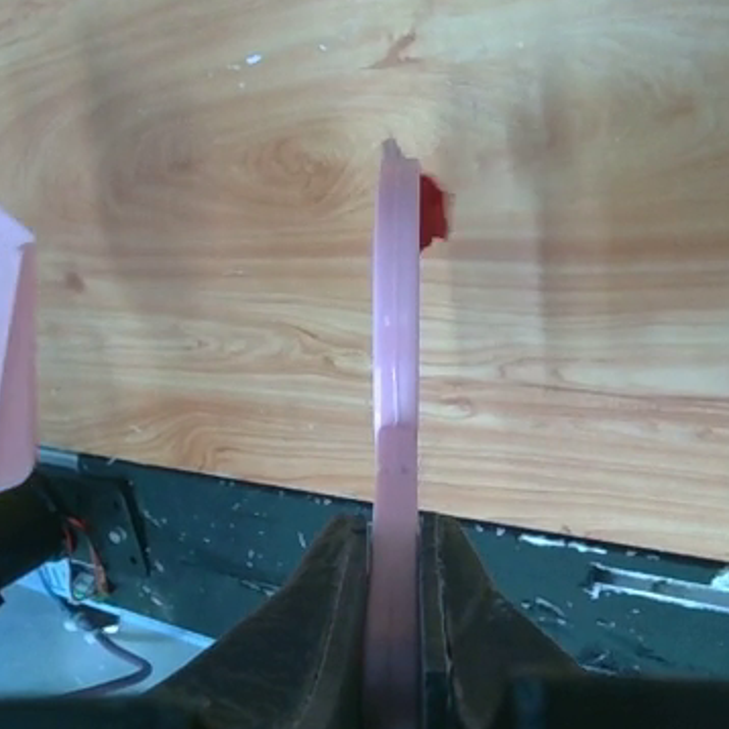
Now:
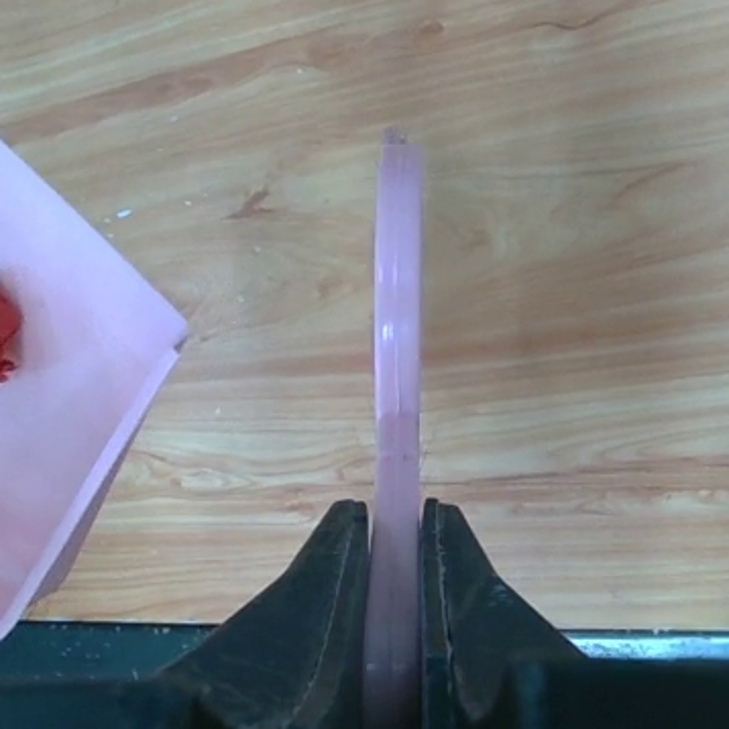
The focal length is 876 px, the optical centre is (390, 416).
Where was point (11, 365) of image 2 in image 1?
moved
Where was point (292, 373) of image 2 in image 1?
[447, 257]
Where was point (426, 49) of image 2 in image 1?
out of view
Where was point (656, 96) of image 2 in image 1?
out of view
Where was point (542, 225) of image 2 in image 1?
out of view
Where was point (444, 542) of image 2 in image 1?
on the gripper
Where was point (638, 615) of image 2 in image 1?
out of view
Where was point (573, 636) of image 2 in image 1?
out of view
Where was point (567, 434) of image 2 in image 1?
out of view
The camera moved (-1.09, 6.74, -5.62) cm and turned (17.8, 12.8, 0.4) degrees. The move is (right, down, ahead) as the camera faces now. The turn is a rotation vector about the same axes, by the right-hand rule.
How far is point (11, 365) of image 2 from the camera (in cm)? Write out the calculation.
Match in image 1: it moved, so can't triangulate
Depth by eye ≈ 22.8 cm
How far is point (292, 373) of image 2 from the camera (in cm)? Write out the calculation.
Match in image 1: (447, 257)
Lens distortion: small
With the camera's turn undone = (447, 257) rotated by (-17.8, -12.8, -0.4) degrees = (249, 533)
Shift in y = 533 − 373 = 160 px
Pixels from centre = 533 − 416 = 117 px
Depth = (focal length × move down − pixels from centre × move ahead) ÷ shift = (876 × 6.74 − 117 × (-5.62)) ÷ 160 = (5904.24 − (-657.54)) ÷ 160 = 6561.78 ÷ 160 = 41.0 cm
